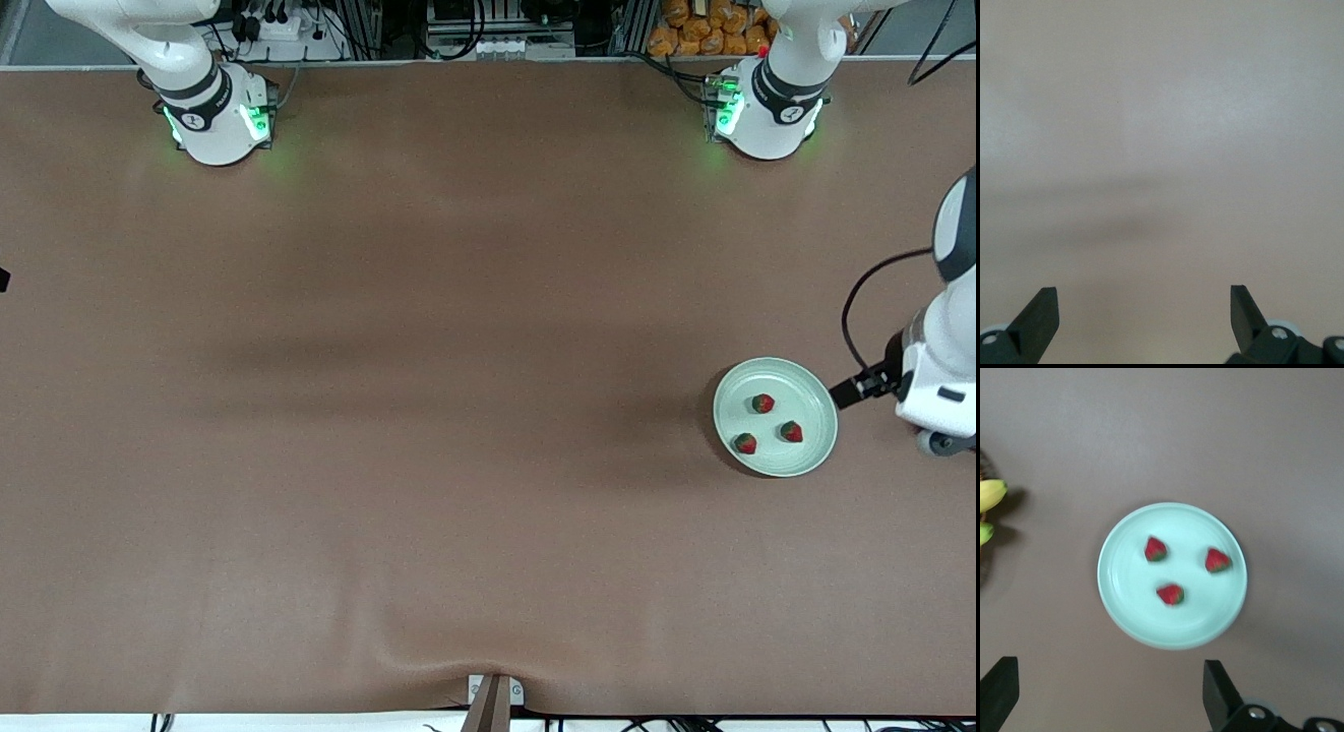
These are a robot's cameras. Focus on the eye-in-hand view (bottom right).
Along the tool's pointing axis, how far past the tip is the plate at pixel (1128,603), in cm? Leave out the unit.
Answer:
29.3
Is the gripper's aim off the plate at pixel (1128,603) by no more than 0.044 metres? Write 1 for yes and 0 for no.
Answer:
1
